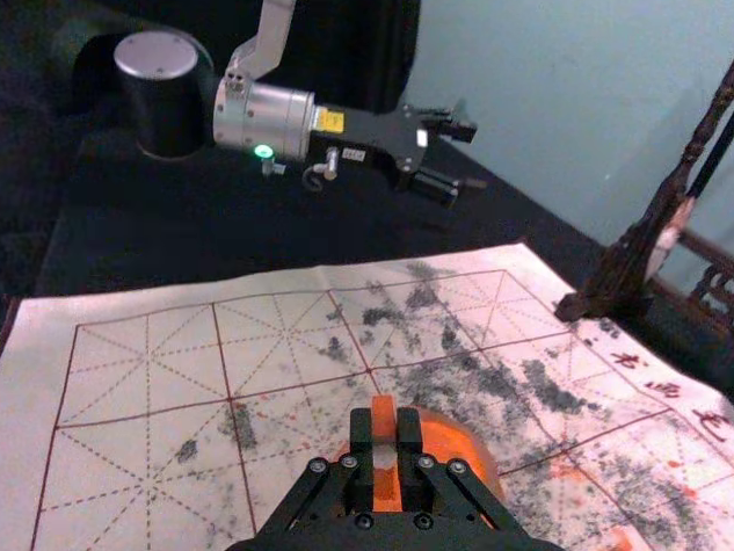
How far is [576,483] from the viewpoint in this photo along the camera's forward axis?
10.87 inches

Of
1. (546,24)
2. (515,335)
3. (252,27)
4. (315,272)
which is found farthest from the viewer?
(252,27)

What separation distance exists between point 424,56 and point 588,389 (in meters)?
0.746

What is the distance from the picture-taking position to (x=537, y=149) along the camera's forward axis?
64.4cm

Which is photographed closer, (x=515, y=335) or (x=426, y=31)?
(x=515, y=335)

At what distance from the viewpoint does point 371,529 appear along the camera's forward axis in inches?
3.83

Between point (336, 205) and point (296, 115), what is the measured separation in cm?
20.2

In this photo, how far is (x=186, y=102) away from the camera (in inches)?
13.49

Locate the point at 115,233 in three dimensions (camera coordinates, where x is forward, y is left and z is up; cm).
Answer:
(44.2, 24.6, 4.1)

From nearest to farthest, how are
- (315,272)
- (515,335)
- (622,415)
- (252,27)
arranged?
(622,415) → (515,335) → (315,272) → (252,27)

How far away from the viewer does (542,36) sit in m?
0.616

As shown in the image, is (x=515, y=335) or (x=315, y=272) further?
(x=315, y=272)

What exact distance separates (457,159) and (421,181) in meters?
0.435

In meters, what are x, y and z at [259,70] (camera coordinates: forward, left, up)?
(0.327, 0.078, 0.148)

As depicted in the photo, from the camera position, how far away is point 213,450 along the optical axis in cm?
26.5

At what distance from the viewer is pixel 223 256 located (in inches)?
17.02

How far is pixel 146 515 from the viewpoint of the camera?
23.0cm

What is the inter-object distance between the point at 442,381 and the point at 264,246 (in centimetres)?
22.5

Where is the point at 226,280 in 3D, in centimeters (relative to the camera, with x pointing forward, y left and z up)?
(40.3, 12.4, -0.4)

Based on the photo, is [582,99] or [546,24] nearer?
[582,99]

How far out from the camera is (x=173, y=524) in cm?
22.9

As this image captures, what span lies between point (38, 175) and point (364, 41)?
62.3 centimetres

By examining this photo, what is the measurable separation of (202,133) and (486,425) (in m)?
0.311
